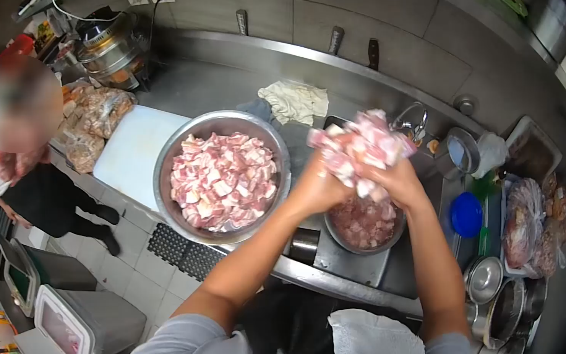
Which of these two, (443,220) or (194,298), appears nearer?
(194,298)

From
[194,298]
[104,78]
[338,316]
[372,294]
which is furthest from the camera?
[104,78]

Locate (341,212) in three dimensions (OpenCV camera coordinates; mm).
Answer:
(250, 150, 972)

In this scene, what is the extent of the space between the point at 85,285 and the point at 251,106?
2.12 metres

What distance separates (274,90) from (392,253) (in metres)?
0.90

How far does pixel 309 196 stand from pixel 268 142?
428 millimetres

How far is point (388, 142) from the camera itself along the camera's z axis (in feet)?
1.02

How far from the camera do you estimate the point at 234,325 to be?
35.9cm

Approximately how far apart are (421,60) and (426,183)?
0.48 meters

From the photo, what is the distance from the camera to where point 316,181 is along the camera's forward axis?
36.5 cm

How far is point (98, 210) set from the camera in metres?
1.54

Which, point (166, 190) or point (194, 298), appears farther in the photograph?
point (166, 190)

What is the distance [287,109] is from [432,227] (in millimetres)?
619

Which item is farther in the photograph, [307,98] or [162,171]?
[307,98]

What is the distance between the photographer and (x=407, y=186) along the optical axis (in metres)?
0.32

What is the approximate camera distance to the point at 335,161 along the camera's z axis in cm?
33.9

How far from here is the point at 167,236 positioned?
1482 millimetres

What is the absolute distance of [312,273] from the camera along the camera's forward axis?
638mm

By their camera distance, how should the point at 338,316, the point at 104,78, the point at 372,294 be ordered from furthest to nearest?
the point at 104,78, the point at 372,294, the point at 338,316

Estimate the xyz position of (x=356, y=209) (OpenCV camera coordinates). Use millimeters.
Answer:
(319, 136, 972)

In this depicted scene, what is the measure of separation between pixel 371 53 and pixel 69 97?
1.17 m

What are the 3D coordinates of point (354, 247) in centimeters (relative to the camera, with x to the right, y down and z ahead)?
(30.1, 28.8, 91.9)

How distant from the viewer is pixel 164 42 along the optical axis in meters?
0.84
